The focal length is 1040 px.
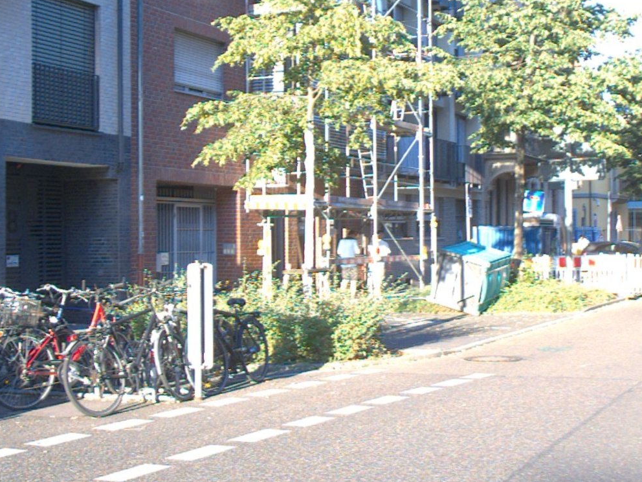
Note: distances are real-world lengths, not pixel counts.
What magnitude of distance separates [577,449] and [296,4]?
28.0 ft

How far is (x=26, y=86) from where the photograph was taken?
688 inches

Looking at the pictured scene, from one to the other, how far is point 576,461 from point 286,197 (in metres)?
15.9

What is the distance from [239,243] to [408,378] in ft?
39.8

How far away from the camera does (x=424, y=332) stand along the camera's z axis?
18.2m

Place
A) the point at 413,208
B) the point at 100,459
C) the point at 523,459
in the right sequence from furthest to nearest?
the point at 413,208 > the point at 100,459 > the point at 523,459

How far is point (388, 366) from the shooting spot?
43.9 feet

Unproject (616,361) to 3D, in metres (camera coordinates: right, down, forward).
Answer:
(3.73, 1.45, 13.12)

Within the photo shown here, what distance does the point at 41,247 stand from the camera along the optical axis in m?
20.9

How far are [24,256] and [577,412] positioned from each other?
12.8 metres

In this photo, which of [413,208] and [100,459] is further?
[413,208]

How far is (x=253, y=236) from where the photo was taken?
78.9 feet

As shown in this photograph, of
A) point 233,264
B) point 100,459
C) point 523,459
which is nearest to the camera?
point 523,459

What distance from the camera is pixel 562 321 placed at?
20.2 meters

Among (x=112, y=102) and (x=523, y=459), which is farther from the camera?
(x=112, y=102)

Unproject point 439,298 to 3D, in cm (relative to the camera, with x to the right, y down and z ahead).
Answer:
(256, 118, 2245)

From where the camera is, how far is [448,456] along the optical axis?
290 inches

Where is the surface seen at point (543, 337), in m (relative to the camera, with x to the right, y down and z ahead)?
(3.59, 1.49, 16.75)

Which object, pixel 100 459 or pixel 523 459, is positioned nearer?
pixel 523 459

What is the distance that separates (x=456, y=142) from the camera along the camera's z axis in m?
37.1

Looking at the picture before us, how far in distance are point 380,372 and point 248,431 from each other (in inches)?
160

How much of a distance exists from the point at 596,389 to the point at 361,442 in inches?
134

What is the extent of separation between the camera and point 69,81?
18556mm
